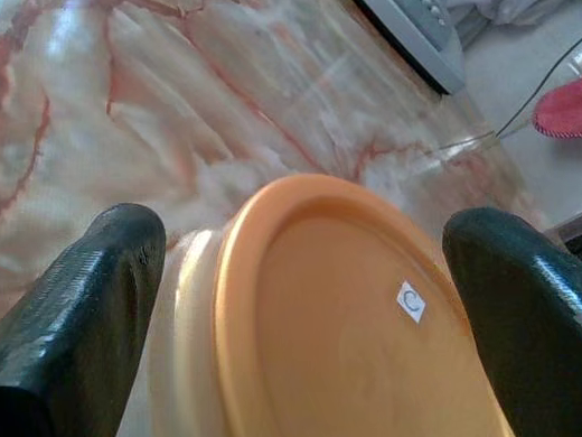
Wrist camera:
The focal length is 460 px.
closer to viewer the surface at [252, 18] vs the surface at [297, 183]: The surface at [297, 183].
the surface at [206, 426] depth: 3.4 in.
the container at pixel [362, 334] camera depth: 5.6 in.
